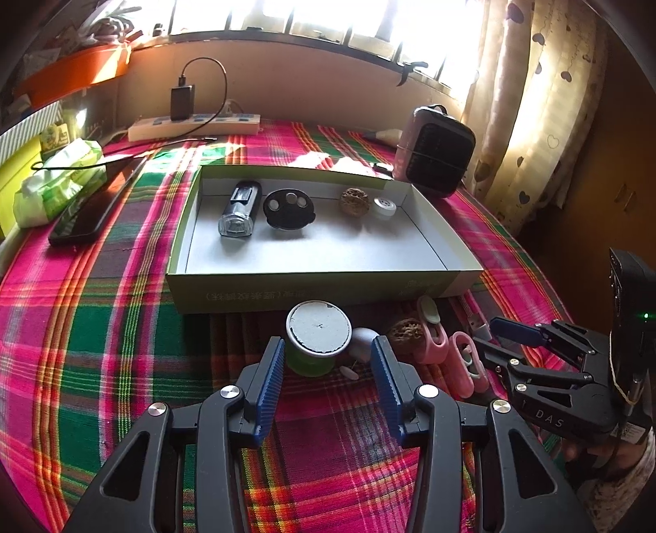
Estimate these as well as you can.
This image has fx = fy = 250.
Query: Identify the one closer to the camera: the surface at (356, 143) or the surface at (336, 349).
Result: surface at (336, 349)
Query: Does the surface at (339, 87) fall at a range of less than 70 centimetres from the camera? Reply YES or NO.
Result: YES
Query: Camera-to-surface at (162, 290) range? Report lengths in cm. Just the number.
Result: 14.8
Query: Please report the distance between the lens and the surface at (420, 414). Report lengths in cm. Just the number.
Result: 7.0
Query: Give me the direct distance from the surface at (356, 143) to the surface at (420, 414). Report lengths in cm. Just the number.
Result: 53.0
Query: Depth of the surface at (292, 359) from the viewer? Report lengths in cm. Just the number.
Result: 13.7
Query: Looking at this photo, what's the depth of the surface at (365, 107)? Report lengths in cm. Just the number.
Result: 52.6
